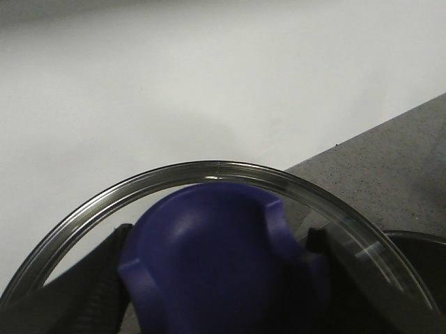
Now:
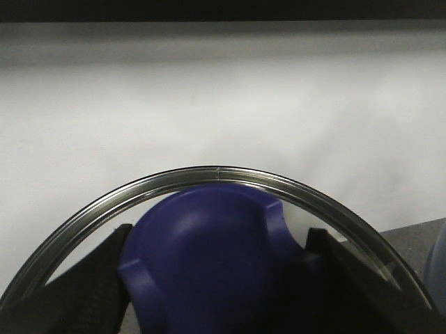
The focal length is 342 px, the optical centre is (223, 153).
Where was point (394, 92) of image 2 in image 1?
[241, 31]
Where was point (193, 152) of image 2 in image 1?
[18, 140]
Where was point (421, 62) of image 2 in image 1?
out of view
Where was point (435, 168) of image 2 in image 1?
[308, 102]
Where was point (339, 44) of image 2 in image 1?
out of view
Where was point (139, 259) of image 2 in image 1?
on the gripper
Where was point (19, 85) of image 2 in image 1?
out of view
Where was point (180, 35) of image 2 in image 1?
out of view
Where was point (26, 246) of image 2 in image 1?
out of view
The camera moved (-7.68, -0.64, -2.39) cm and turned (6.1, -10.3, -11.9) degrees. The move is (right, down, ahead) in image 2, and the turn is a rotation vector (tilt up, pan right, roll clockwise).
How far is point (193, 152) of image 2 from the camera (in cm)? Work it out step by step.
Match in image 1: (18, 140)
Lens distortion: small
Corrected for the turn = (18, 140) rotated by (-6.1, 10.3, 11.9) degrees = (97, 143)
Disparity in x = 97 - 193 = -96 px
Pixels from centre = 97 - 223 = -126 px
Depth = (focal length * move right - pixels from centre * move ahead) / disparity = (342 * (-7.68) - (-126) * (-2.39)) / (-96) = (-2626.56 - 301.14) / (-96) = -2927.7 / (-96) = 30.5 cm
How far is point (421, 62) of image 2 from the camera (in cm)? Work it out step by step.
Match in image 1: out of view, so can't triangulate
Depth by eye ~ 33.9 cm
